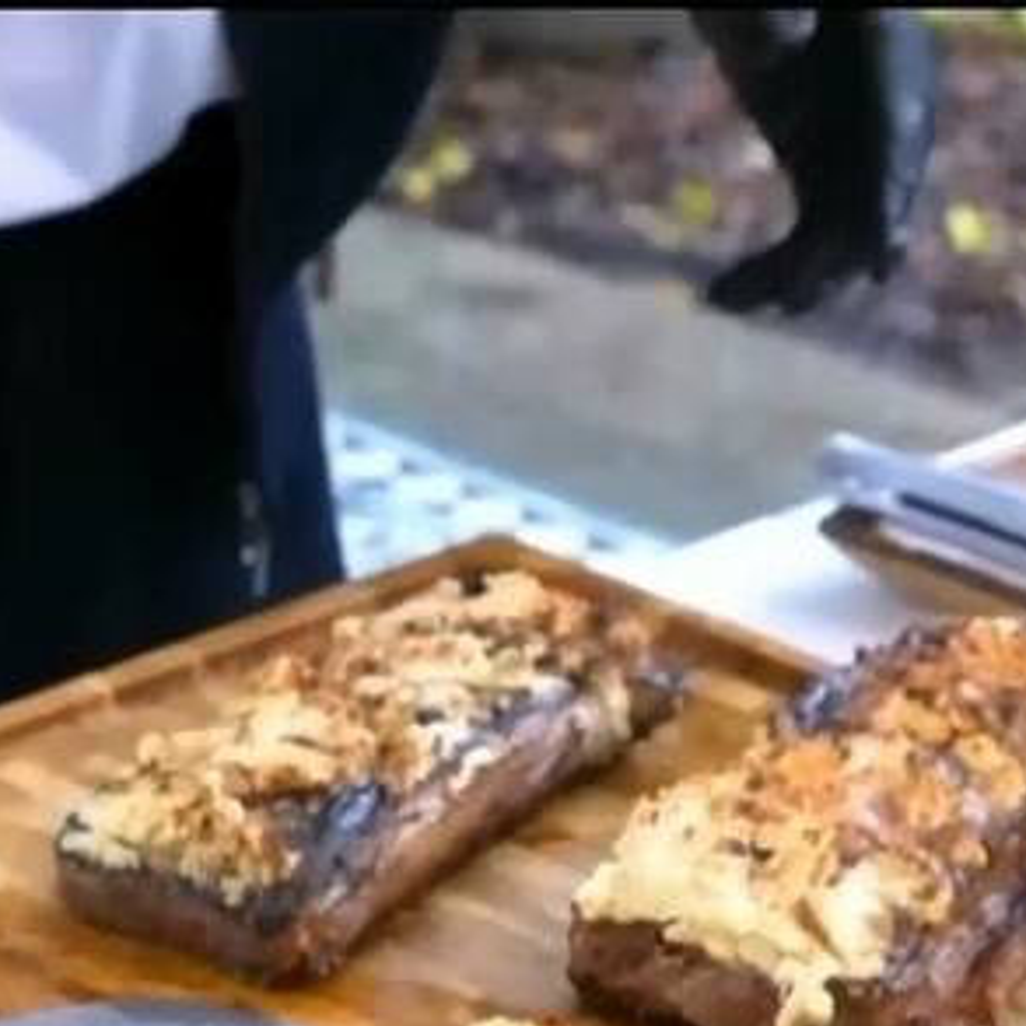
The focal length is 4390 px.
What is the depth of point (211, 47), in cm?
141.2
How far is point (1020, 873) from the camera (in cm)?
115.1
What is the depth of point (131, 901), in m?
1.16
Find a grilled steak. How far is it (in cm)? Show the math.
Pixel: (358, 775)
Endpoints: (78, 915), (646, 628)
Size in pixels = √((646 − 78)² + (915 − 628)²) = 636 px
Actual size ≈ 17.2 cm
Distance = focal length × actual size / size in pixels = 4390 × 17.2 / 636 = 118.7 cm
